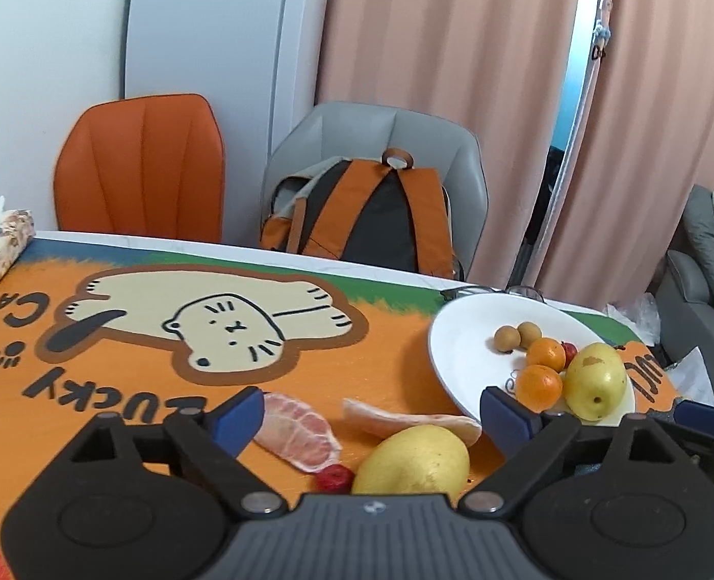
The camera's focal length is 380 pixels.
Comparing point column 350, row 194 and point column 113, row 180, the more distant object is point column 113, row 180.
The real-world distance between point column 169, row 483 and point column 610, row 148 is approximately 68 in.
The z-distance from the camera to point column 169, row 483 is 2 in.
